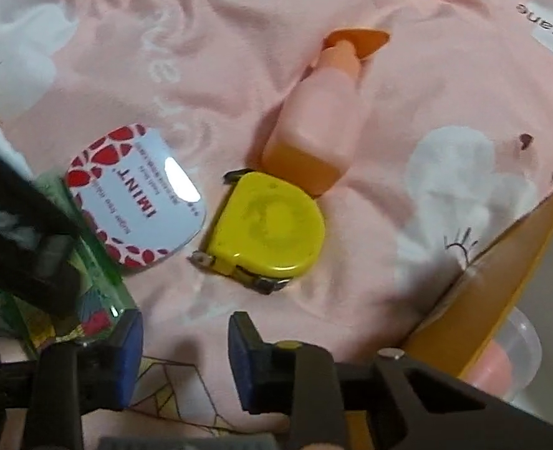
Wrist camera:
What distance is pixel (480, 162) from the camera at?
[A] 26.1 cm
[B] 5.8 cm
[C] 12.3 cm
A
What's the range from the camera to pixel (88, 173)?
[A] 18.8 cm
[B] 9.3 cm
A
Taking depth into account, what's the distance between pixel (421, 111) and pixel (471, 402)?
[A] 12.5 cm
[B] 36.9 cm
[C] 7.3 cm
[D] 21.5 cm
D
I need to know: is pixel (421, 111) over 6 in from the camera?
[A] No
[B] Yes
B
